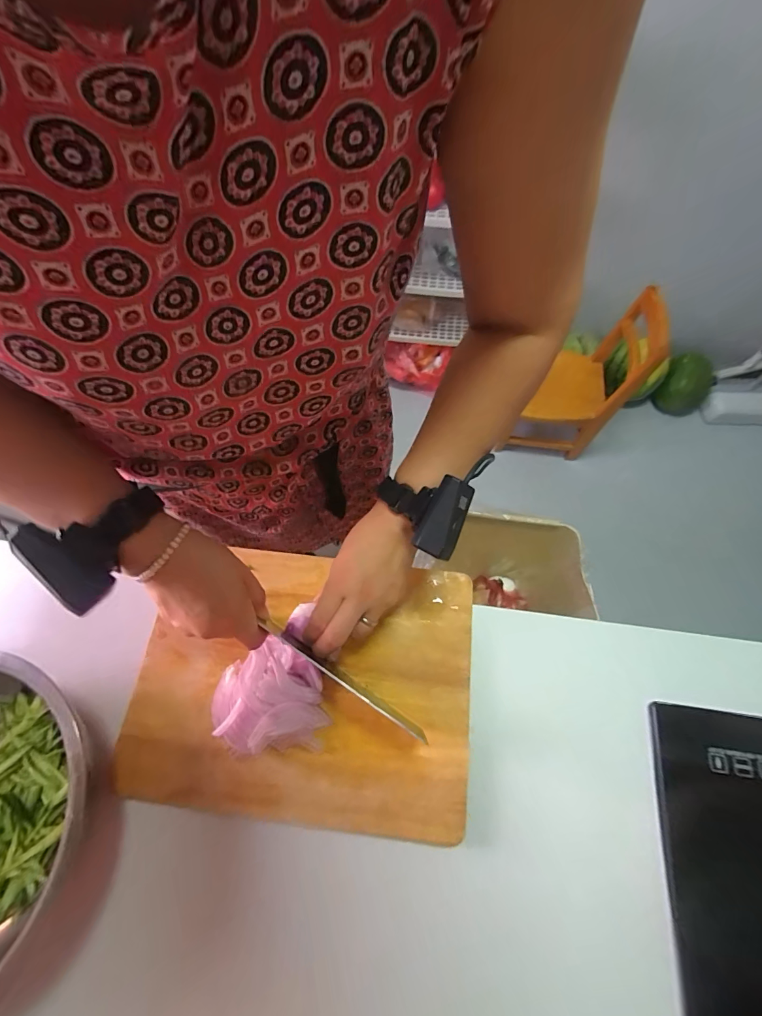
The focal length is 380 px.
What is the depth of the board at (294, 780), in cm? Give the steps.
Edge pixels: (124, 716), (470, 716)
Real size ≈ 36.4 cm
Size in pixels = 470 − 124 = 346 px
Distance = focal length × real size / size in pixels = 380 × 36.4 / 346 = 40.0 cm
